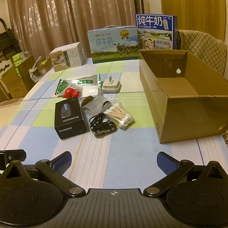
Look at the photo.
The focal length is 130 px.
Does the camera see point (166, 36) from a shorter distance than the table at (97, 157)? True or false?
false
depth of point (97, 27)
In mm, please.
1341
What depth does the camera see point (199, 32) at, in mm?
592
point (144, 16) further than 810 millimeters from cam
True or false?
false
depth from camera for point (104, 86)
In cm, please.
47.5
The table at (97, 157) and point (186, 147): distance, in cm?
21.4
